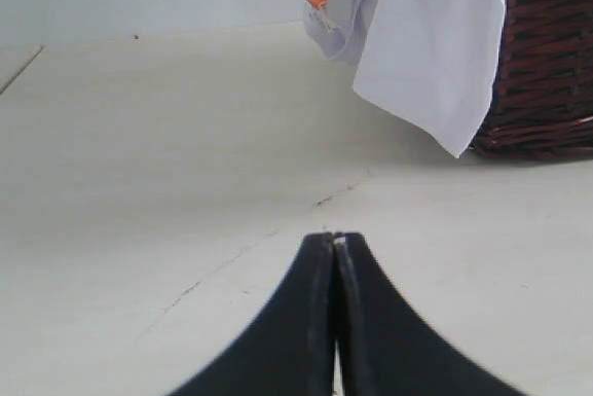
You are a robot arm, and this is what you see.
Would rotating the camera to the right push the basket @ (586,24) further from the centre of view?
no

For the T-shirt @ (432,24) to come late in a sideways sweep across the picture, which side should the sweep start on, right or left?
left

To move the basket @ (586,24) farther from the middle of the picture, which way would it have to go, left or right?
right

